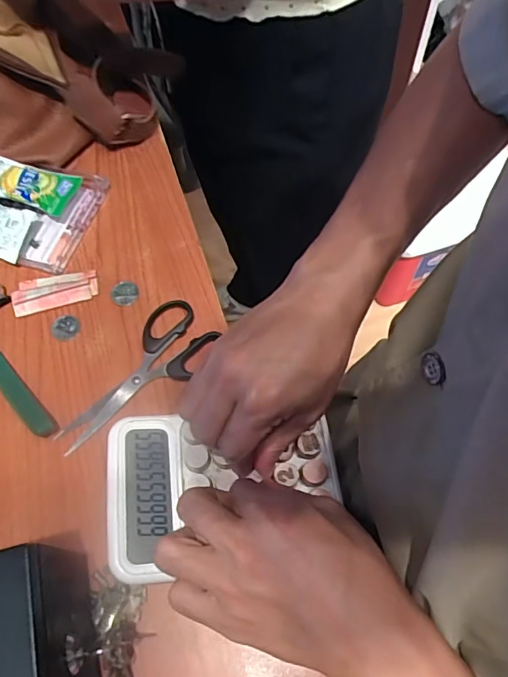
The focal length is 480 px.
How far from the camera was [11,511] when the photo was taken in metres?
0.331

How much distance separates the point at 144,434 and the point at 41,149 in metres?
0.320

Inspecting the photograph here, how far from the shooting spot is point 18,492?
33.8cm

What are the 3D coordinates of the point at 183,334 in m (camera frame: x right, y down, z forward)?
(-0.058, -0.003, 0.395)

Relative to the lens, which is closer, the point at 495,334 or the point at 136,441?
the point at 495,334

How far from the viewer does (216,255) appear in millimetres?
1554

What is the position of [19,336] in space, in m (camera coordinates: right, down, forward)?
(-0.198, -0.002, 0.401)

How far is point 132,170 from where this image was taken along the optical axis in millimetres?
492

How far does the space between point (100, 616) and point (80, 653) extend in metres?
0.048

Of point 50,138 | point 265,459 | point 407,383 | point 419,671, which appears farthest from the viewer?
point 50,138

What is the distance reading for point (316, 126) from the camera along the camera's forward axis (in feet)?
1.972

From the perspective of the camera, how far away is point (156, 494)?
31.8 centimetres

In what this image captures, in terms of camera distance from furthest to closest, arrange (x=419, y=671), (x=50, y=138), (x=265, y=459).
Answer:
(x=50, y=138) → (x=265, y=459) → (x=419, y=671)

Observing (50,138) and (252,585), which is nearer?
(252,585)

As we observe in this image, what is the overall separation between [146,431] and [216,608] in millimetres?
138

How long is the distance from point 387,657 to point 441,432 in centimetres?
11.2

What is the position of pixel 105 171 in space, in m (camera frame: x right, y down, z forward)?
(-0.149, -0.166, 0.489)

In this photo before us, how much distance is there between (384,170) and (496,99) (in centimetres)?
7.3

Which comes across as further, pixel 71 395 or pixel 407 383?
pixel 71 395

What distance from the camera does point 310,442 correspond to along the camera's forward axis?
323 mm

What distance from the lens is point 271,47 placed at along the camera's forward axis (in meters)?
0.535

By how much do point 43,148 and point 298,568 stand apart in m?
0.453

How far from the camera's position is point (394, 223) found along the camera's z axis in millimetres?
301
